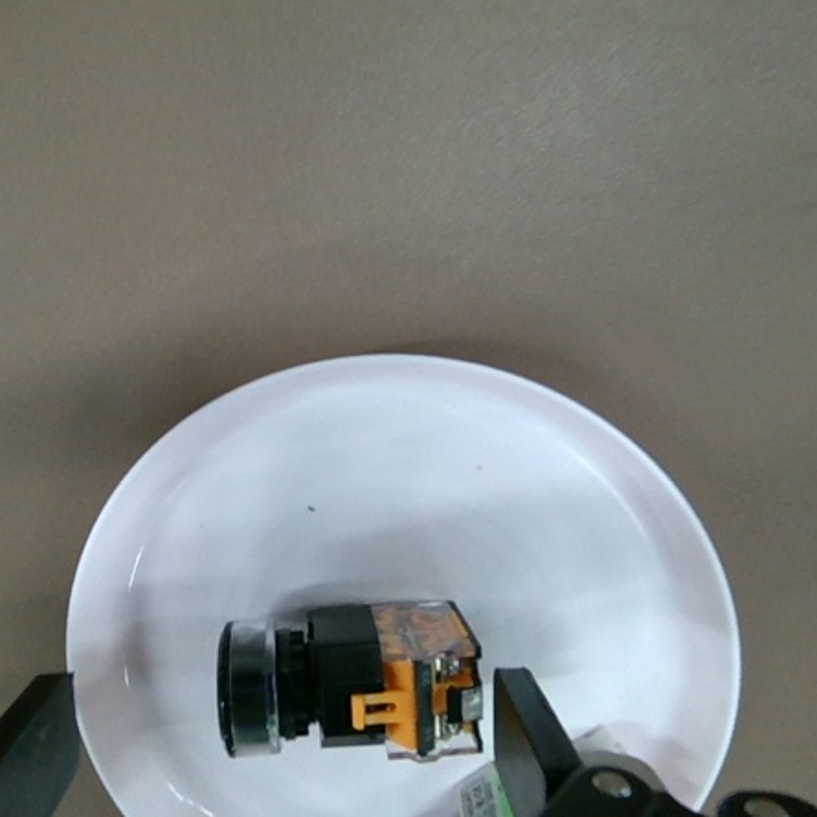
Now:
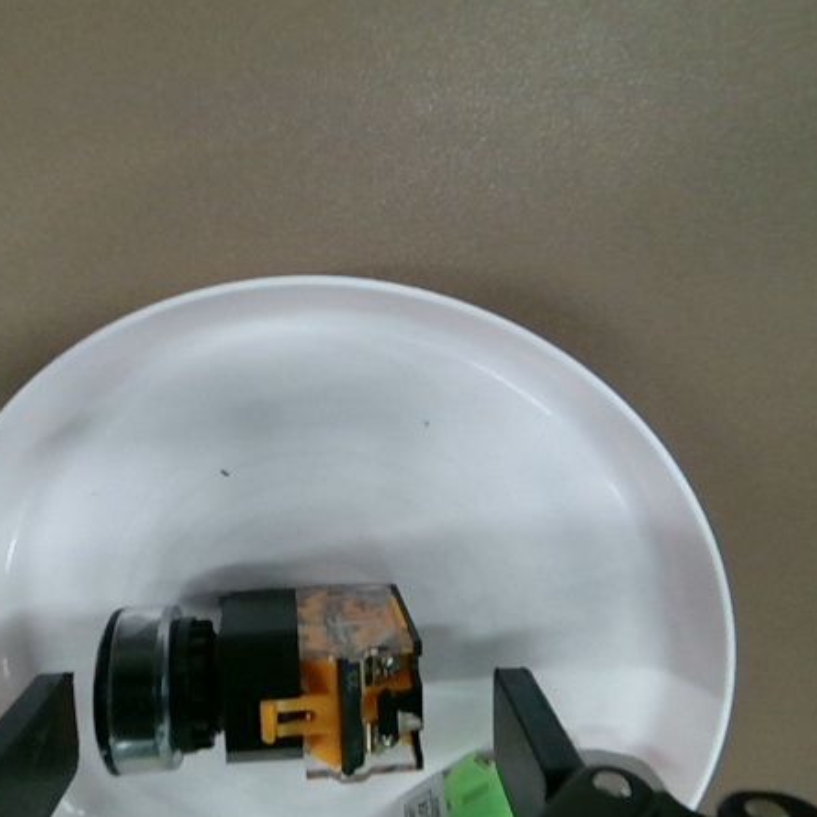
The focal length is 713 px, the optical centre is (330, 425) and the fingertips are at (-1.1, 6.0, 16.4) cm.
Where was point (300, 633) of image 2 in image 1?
[380, 641]
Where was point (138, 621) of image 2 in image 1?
[248, 631]
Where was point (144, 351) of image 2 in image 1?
[246, 412]
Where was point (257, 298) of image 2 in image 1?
[339, 371]
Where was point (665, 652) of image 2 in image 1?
[682, 657]
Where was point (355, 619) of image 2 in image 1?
[423, 629]
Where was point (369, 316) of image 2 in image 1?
[432, 383]
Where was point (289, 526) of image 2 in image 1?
[364, 551]
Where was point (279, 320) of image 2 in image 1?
[358, 386]
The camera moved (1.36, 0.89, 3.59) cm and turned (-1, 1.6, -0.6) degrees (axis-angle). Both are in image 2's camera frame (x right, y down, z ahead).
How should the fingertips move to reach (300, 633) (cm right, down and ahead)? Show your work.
Match in image 1: (380, 641)
Lens distortion: small
Without the rotation = (380, 641) rotated by (1, -1.6, 0.6) degrees = (358, 628)
Parallax in x = 358 - 300 = 58 px
Pixels from centre = 358 - 330 = 28 px
Depth = (focal length * move right - pixels from centre * move ahead) / parallax = (713 * 1.36 - 28 * 3.59) / 58 = (969.68 - 100.52) / 58 = 869.16 / 58 = 15.0 cm
Right of the camera = (x - centre x) * depth / focal length = (300 - 330) * 15.0 / 713 = -0.6 cm
Down from the camera = (y - centre y) * depth / focal length = (633 - 425) * 15.0 / 713 = 4.4 cm
Offset = (right, down, depth) - fingertips = (-0.6, 4.4, 15.0) - (-1.1, 6.0, 16.4) = (0.5, -1.6, -1.4) cm
Between the fingers? maybe
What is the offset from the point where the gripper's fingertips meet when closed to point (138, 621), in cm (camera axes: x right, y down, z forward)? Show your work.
Match in image 1: (248, 631)
Lens distortion: small
Without the rotation = (248, 631) rotated by (1, -1.6, 0.6) degrees = (226, 617)
Parallax in x = 226 - 138 = 88 px
Pixels from centre = 226 - 330 = -104 px
Depth = (focal length * move right - pixels from centre * move ahead) / parallax = (713 * 1.36 - (-104) * 3.59) / 88 = (969.68 - (-373.36)) / 88 = 1343.04 / 88 = 15.3 cm
Right of the camera = (x - centre x) * depth / focal length = (138 - 330) * 15.3 / 713 = -4.1 cm
Down from the camera = (y - centre y) * depth / focal length = (621 - 425) * 15.3 / 713 = 4.2 cm
Offset = (right, down, depth) - fingertips = (-4.1, 4.2, 15.3) - (-1.1, 6.0, 16.4) = (-3.0, -1.8, -1.1) cm
Between the fingers? no
